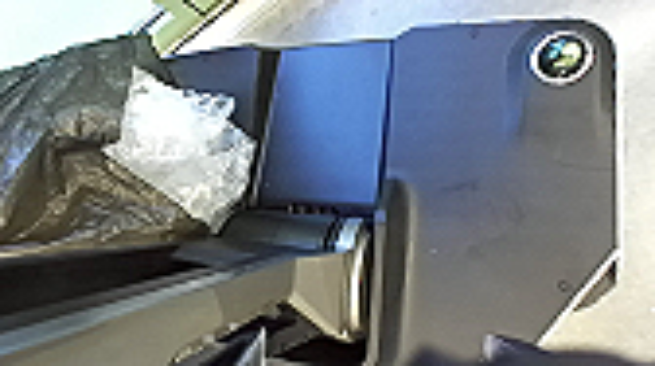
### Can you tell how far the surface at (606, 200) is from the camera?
33.7 centimeters

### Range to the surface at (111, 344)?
14.5 centimeters

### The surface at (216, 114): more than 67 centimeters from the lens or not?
no

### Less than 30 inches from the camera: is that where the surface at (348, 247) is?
yes

